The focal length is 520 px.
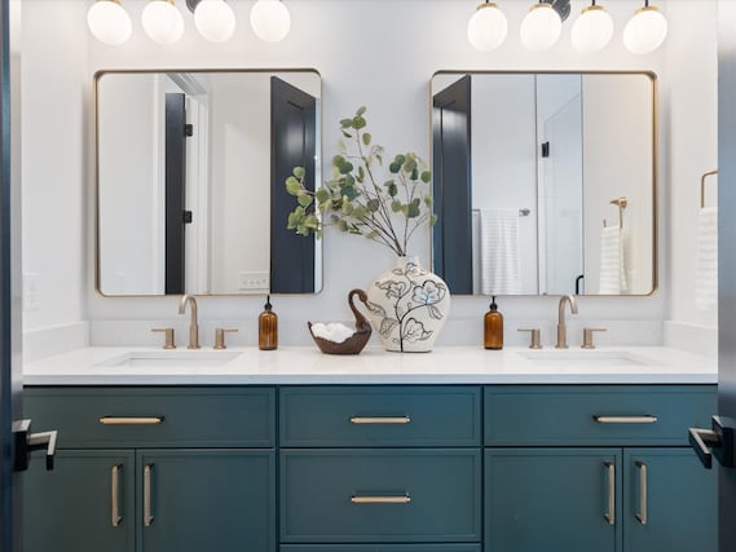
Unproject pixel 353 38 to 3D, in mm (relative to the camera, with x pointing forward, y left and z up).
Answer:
(2034, 55, 923)

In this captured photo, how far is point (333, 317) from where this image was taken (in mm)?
2042

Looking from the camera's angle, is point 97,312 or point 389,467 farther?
point 97,312

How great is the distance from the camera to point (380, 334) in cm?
187

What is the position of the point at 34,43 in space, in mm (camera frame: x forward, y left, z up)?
(1720, 1088, 759)

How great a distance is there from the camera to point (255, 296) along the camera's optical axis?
6.65ft

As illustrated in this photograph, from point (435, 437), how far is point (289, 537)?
0.48m

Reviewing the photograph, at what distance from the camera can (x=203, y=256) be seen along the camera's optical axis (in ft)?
6.55

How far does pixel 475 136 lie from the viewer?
1.99 m

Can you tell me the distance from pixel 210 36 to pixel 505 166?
3.89 ft

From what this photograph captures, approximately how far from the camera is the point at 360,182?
78.3 inches

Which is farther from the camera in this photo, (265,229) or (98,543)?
(265,229)

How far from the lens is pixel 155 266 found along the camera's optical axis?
6.59 feet

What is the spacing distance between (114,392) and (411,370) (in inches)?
32.3

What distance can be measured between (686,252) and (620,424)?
83 cm

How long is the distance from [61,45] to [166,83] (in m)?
0.35

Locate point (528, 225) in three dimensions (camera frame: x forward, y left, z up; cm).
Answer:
(198, -61, 19)

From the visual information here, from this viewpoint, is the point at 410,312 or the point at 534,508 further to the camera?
the point at 410,312

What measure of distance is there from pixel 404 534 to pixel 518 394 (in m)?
0.49

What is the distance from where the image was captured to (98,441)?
1.44 metres

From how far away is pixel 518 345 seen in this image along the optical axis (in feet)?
6.62
